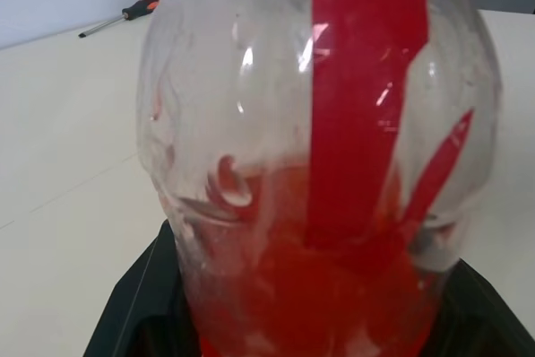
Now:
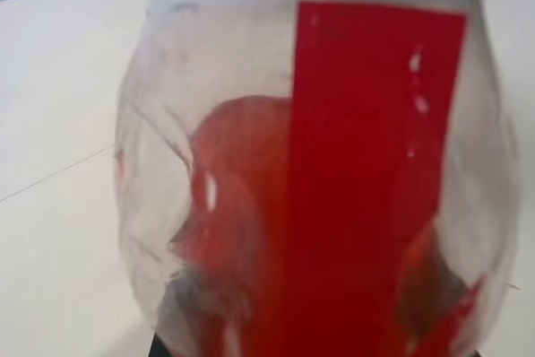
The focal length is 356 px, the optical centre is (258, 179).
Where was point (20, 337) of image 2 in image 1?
out of view
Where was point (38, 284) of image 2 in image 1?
[13, 308]
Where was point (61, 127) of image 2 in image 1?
[38, 162]
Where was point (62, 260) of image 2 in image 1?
[37, 284]
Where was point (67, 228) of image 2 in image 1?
[42, 253]
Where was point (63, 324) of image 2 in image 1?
[36, 343]
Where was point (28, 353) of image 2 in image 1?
out of view
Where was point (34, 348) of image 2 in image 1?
out of view
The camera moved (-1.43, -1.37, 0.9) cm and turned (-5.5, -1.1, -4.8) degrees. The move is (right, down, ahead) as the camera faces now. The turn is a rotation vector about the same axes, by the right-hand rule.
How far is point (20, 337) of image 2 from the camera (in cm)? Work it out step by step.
Same point in image 1: out of view, so can't triangulate
Estimated depth ~ 14.3 cm
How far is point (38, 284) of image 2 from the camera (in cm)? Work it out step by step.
Same point in image 1: (13, 308)
Lens distortion: small
With the camera's turn undone = (13, 308) rotated by (5.5, 1.1, 4.8) degrees = (21, 250)
Parallax in y = 250 - 284 = -34 px
Pixels from centre = 250 - 179 = 71 px
Depth = (focal length * move down - pixels from centre * move ahead) / parallax = (356 * (-1.37) - 71 * 0.9) / (-34) = (-487.72 - 63.9) / (-34) = -551.62 / (-34) = 16.2 cm
